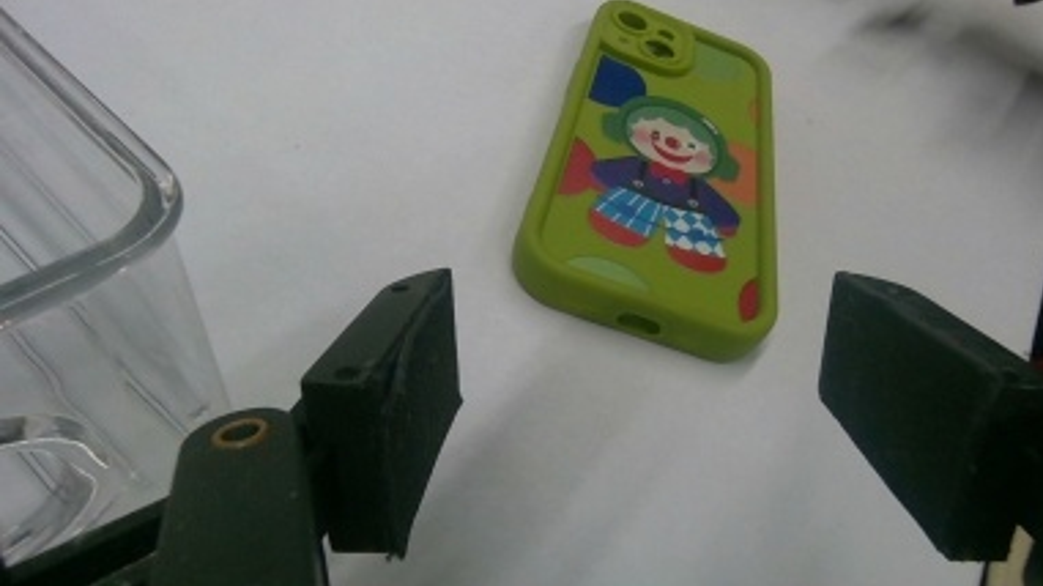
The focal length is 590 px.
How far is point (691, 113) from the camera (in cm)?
21.3
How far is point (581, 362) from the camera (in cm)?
15.4
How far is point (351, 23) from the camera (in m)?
0.21
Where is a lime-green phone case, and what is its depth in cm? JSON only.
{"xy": [641, 256], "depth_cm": 16.6}
